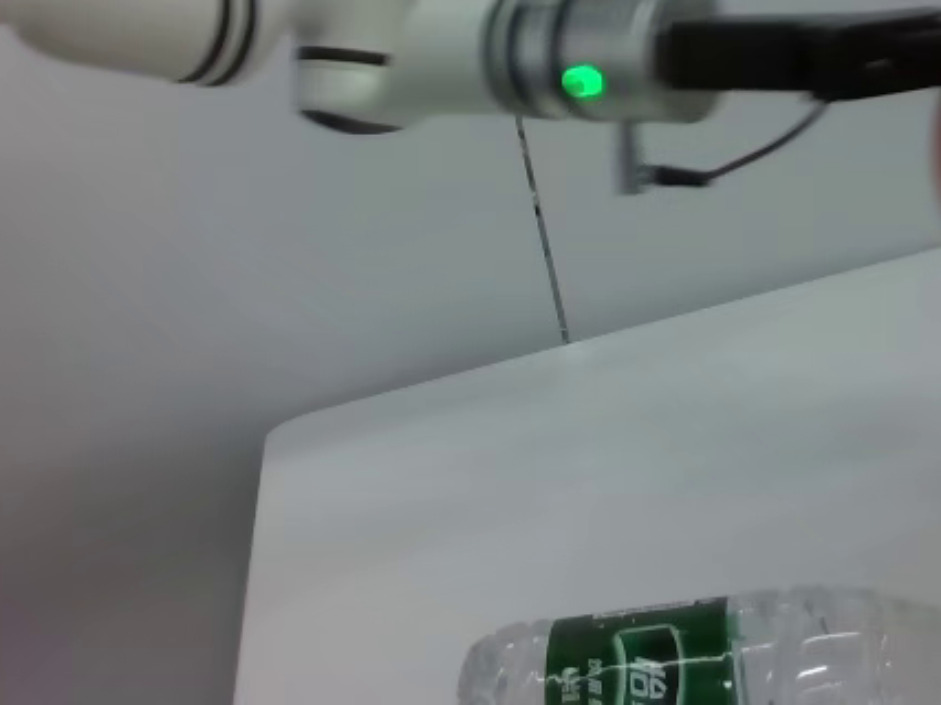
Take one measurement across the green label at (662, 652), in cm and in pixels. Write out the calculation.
Physical span ~ 5.3 cm
Endpoints: (547, 652), (730, 652)
Span in pixels = 730 - 547 = 183 px
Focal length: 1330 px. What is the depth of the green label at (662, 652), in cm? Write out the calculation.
Depth = focal length * physical span / span in pixels = 1330 * 5.3 / 183 = 38.5 cm
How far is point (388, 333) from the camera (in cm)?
88.4
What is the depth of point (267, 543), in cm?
66.6
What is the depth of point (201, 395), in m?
0.859
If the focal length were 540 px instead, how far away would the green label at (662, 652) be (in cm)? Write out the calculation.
Depth = focal length * physical span / span in pixels = 540 * 5.3 / 183 = 15.6 cm
